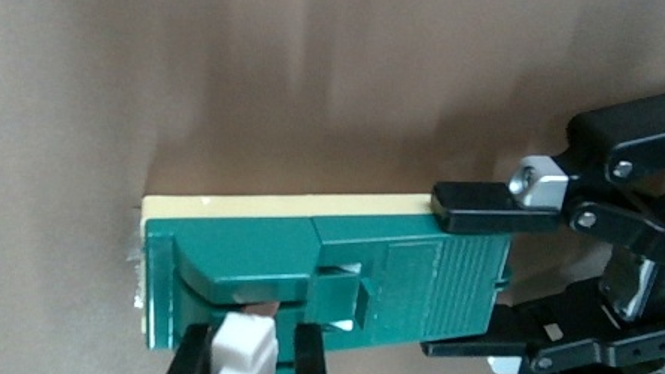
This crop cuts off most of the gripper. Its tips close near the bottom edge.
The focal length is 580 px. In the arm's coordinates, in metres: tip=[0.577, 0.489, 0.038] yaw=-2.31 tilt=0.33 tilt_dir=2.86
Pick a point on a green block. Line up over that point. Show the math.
Green block: at (318, 273)
Where the gripper would land: (255, 364)
Error right in the image ≈ 0.021 m
Error up in the image ≈ 0.017 m
Image right, in the arm's axes = (cos(yaw), sin(yaw)) = (cos(-2.31), sin(-2.31)) = (-0.674, -0.739)
Image up, in the arm's axes = (-sin(yaw), cos(yaw)) = (0.739, -0.674)
Move = error right × image right + error up × image up = 0.021 × (-0.674, -0.739) + 0.017 × (0.739, -0.674) = (-0.002, -0.027) m
Target = tip + move = (0.577, 0.489) + (-0.002, -0.027) = (0.575, 0.462) m
Length of the move = √((-0.002)² + (-0.027)²) = 0.027 m
Lined up to begin with (within 0.02 m)? 0.027 ≥ 0.02, so no
